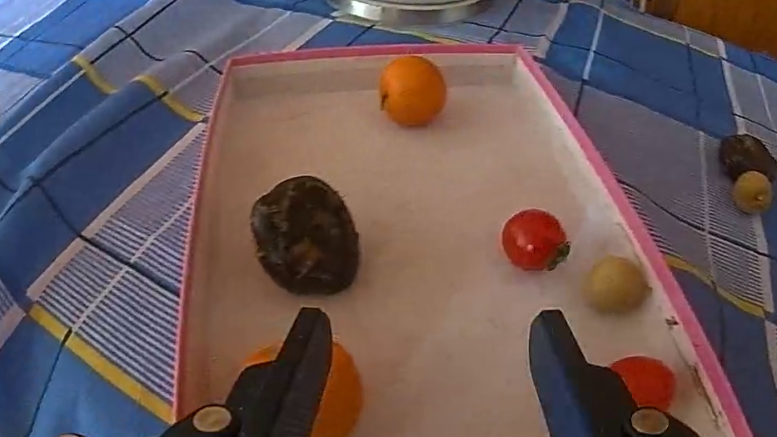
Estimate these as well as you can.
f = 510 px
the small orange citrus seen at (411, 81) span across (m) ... 0.036
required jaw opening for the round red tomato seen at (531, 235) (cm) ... 2.7
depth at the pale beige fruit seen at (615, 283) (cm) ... 20.0
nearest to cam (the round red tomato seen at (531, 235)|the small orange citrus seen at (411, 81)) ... round red tomato
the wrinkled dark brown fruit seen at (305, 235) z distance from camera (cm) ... 19.1
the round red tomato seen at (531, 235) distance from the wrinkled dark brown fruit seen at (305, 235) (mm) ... 93
